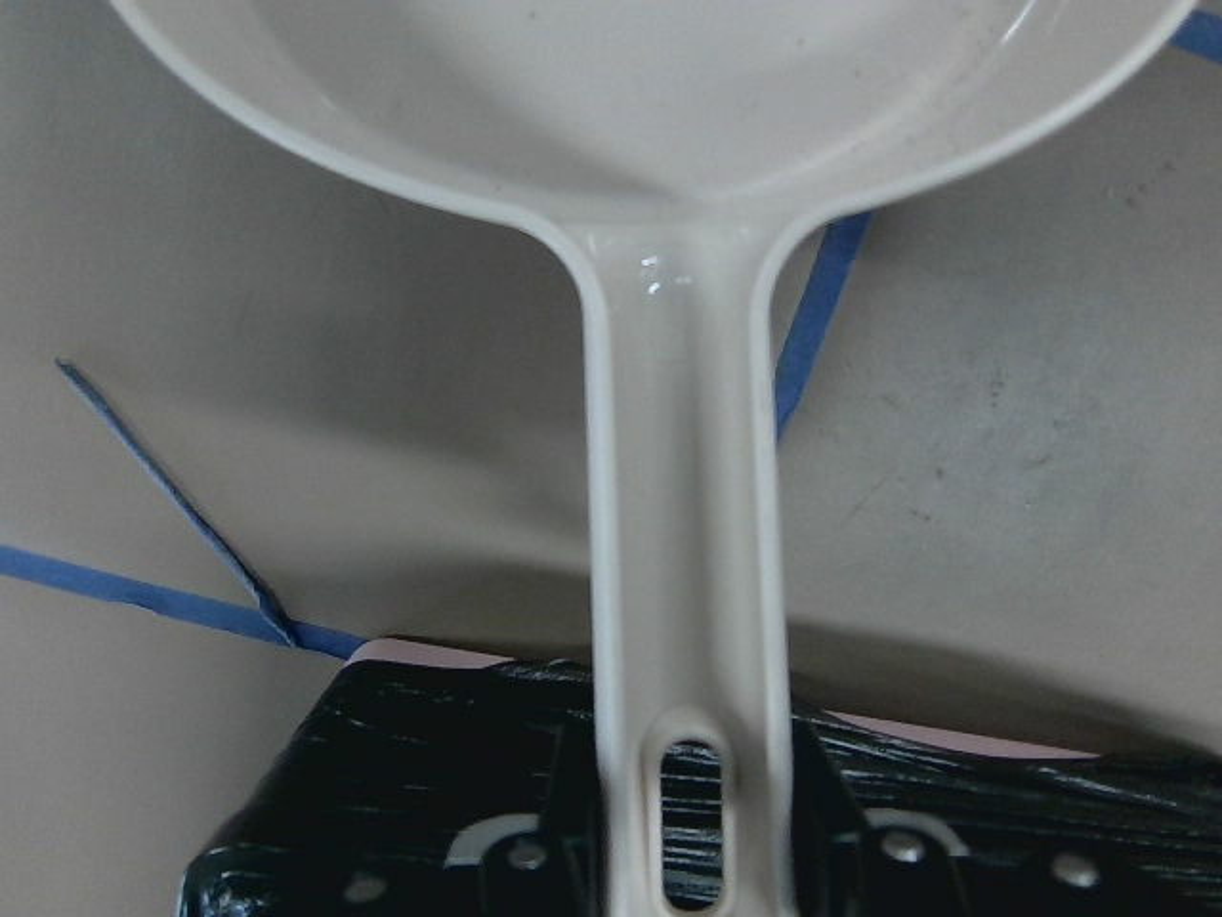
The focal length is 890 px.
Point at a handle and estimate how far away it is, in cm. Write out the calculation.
Location: (690, 616)
Edges: (594, 576), (778, 569)
Size in pixels = √((778 − 594)² + (576 − 569)²) = 184 px
Real size ≈ 2.9 cm
Distance from the camera = focal length × real size / size in pixels = 890 × 2.9 / 184 = 14.0 cm
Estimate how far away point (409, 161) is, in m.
0.16
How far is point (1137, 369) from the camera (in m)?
0.26
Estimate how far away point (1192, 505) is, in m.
0.27
